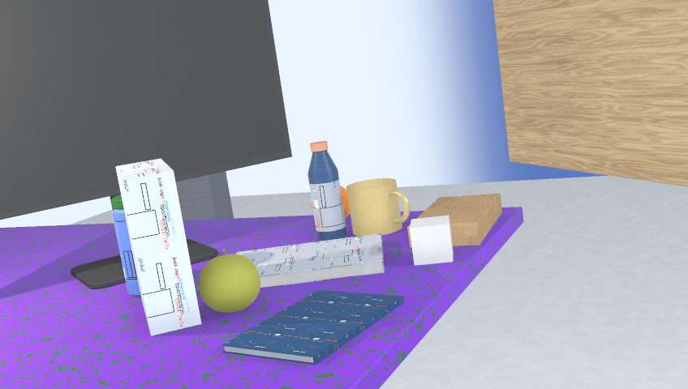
Which sits further from the lens, the monitor seen at 132,100 or the cube seen at 432,240? Tell me briefly.
My answer is the monitor.

Which is nearer in depth, the surface at 272,78 or the book seen at 318,260? Tell me briefly.
It looks like the book seen at 318,260 is nearer.

How far does the camera sit from the box seen at 466,216 in meters? Tell me briefly.
1.20 meters from the camera.

distance camera the surface at 118,121
[meters] Tell me briefly.
1.29 meters or so.

